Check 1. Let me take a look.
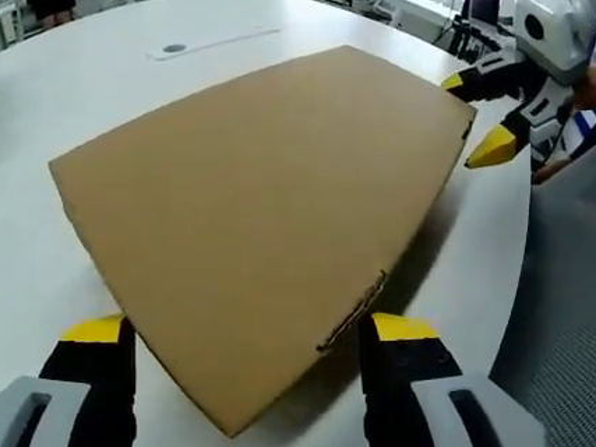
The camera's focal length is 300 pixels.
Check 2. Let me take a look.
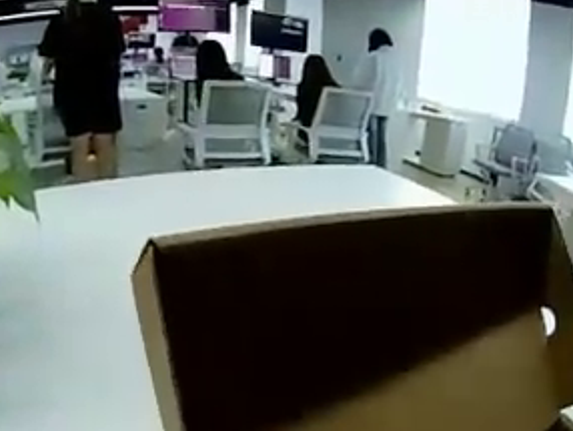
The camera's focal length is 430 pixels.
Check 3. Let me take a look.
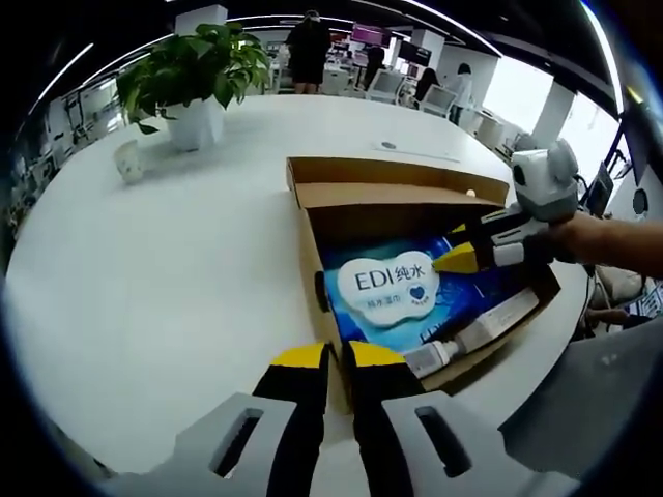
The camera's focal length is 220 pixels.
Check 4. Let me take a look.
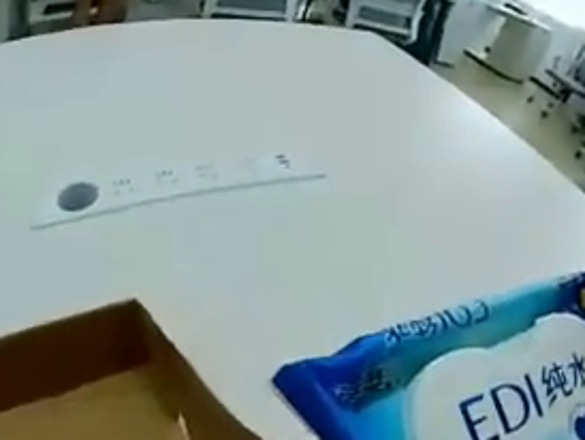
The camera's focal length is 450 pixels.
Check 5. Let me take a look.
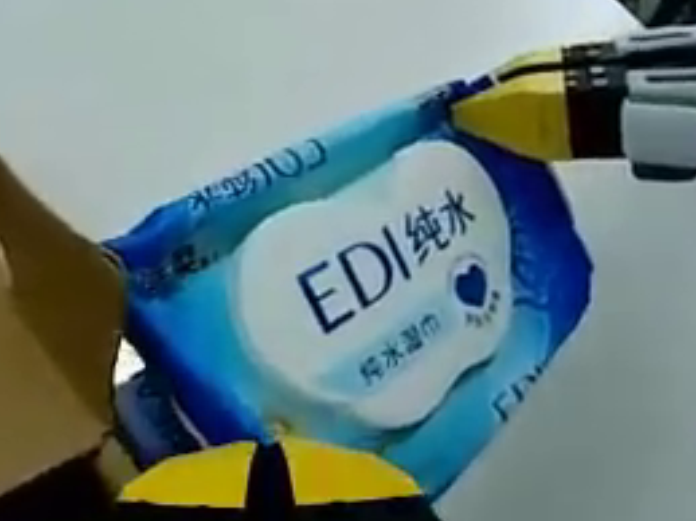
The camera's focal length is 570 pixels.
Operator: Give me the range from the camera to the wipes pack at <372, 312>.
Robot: Approx. 6.2 in.
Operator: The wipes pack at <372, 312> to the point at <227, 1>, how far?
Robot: Approx. 9.9 in.
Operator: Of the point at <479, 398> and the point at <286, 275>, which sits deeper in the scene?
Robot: The point at <479, 398>.
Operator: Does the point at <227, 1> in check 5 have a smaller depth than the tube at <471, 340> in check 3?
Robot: No.
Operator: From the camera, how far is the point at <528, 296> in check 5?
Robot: Approx. 7.8 in.
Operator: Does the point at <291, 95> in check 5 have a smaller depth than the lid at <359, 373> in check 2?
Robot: No.
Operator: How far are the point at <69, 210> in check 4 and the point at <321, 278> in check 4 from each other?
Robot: Approx. 9.2 in.
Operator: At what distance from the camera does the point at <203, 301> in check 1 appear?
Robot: Approx. 3.6 in.
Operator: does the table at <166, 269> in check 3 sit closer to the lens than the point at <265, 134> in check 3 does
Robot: Yes.
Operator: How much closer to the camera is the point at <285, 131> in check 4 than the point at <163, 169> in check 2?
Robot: 97.3 in.
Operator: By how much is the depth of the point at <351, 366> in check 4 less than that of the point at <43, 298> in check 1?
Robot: 1.0 in.
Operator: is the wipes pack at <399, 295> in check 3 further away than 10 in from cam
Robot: No.
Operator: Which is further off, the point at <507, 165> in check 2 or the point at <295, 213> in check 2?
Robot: The point at <507, 165> in check 2.
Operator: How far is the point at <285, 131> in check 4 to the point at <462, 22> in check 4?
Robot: Approx. 156.6 in.
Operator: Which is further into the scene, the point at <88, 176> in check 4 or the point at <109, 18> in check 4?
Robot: The point at <109, 18> in check 4.
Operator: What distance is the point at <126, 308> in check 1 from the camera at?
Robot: Approx. 3.3 in.
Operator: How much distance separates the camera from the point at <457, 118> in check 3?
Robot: Approx. 109.1 in.
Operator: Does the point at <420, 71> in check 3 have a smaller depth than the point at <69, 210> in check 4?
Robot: No.
